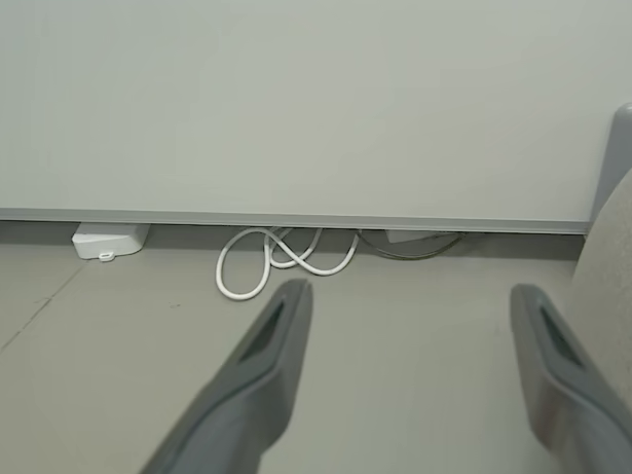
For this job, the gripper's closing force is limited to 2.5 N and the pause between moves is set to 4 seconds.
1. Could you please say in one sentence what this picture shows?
It shows a gripper's two fingers over a pale floor, facing a large white panel with a white cable poking out below it.
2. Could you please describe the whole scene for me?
The view looks between two grey gripper fingers towards a plain, pale floor. A large white panel with a grey lower edge spans the background, and a looped white cable and a small white object show beneath it. A light grey rounded surface is partly visible at the right edge.
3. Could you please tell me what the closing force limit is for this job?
2.5 N
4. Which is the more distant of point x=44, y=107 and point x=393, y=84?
Point x=44, y=107
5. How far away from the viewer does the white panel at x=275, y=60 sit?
About 585 mm
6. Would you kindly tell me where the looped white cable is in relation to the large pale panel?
Under the panel's lower edge, on the floor.
